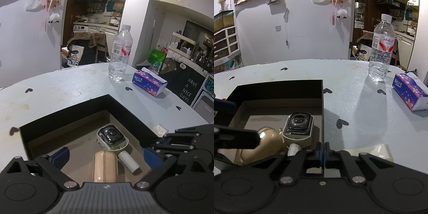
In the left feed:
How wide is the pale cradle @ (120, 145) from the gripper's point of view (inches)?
2.4 inches or so.
